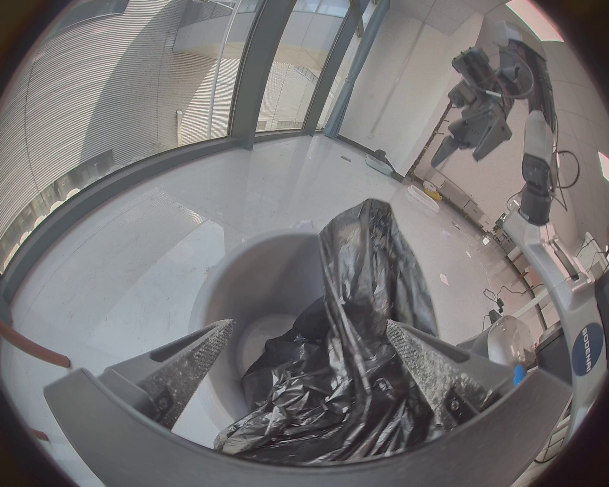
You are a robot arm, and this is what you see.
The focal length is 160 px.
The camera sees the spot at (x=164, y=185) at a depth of 54.5 centimetres.
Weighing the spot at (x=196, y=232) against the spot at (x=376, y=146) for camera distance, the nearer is the spot at (x=196, y=232).
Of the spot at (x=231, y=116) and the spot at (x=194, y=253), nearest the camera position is the spot at (x=194, y=253).
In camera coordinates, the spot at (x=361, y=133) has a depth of 238.0 centimetres.
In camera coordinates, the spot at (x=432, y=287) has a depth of 60.2 centimetres.
